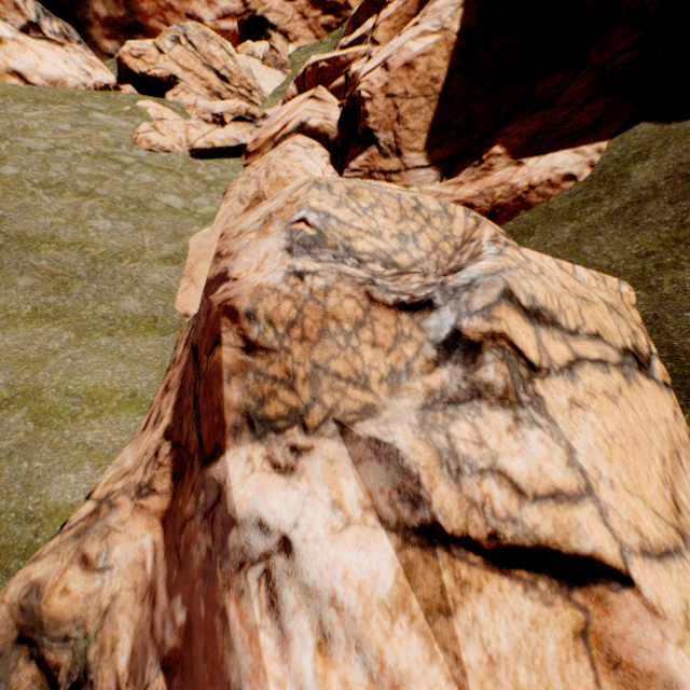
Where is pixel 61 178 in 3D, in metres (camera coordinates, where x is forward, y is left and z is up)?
(13.98, 11.47, 6.75)

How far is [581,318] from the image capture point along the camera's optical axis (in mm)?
5309

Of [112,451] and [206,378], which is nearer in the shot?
[206,378]

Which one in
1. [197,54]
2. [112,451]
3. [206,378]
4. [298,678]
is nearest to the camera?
[298,678]

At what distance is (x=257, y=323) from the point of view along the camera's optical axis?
14.4 ft

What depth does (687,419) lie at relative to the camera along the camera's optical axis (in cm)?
679

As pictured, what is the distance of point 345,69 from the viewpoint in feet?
61.7

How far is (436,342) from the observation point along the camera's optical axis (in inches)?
151

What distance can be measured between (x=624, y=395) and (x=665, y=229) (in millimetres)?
6576

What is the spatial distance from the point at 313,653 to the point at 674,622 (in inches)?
122

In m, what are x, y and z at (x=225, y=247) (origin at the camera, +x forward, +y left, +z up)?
(6.57, 2.27, 1.86)

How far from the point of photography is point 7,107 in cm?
1731

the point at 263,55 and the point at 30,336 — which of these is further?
the point at 263,55

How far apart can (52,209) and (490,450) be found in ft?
55.3

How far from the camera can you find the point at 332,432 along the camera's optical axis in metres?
3.68

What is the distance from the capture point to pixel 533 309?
14.4 feet

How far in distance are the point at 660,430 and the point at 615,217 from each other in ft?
22.6

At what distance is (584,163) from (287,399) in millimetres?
12080

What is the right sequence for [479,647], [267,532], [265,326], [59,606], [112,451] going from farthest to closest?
[112,451]
[59,606]
[265,326]
[267,532]
[479,647]

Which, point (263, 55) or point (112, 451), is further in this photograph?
point (263, 55)

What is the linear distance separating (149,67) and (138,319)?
67.7 feet

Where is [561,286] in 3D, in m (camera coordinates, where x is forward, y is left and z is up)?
(5.48, -3.43, 0.93)

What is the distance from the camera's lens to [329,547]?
290cm
